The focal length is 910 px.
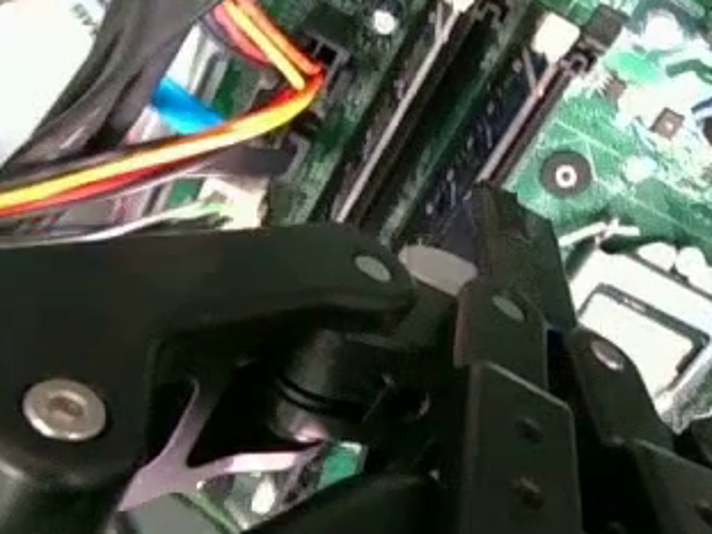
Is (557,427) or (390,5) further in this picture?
(390,5)

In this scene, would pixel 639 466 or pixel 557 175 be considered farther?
pixel 557 175

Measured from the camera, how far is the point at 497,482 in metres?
0.083

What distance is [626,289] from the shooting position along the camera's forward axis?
8.70 inches

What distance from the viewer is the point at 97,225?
18.1 centimetres

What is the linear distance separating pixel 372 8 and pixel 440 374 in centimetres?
10.7

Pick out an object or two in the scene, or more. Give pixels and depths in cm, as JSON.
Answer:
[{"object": "ram", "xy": [509, 106], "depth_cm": 19.3}]

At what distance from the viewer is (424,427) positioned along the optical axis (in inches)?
4.15

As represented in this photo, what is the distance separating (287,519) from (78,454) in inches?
0.75

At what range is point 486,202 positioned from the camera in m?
0.164

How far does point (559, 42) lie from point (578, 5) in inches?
0.91

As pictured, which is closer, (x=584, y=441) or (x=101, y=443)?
(x=101, y=443)

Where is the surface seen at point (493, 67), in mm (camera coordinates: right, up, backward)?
(30, 43, -197)

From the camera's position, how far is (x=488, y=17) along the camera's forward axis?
18.2 cm

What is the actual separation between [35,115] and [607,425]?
0.176 m

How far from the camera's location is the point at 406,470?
0.301 feet

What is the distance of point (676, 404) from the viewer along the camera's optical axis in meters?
0.236

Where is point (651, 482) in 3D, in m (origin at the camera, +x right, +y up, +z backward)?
(0.032, -0.023, -0.096)
